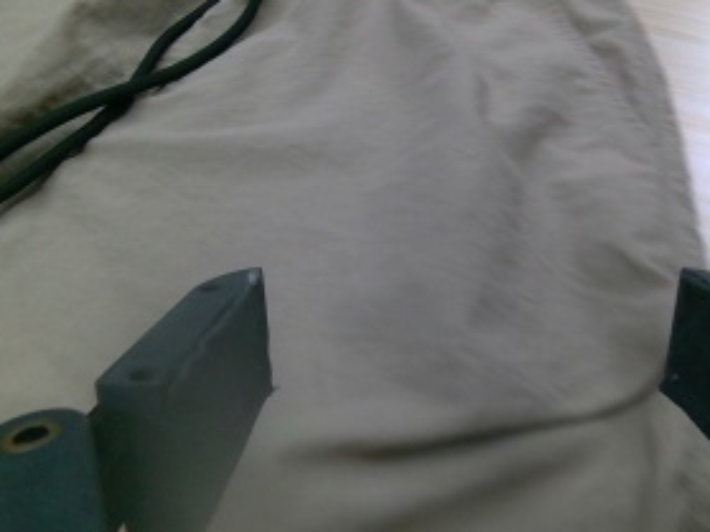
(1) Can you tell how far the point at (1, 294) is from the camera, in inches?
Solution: It's 8.0 inches away.
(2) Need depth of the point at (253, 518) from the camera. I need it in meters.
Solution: Approximately 0.134 meters.
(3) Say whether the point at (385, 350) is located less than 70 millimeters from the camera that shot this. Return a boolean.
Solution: false
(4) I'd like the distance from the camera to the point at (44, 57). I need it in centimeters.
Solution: Looks like 27.9 centimeters.
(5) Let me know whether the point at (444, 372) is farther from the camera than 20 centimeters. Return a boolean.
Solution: false
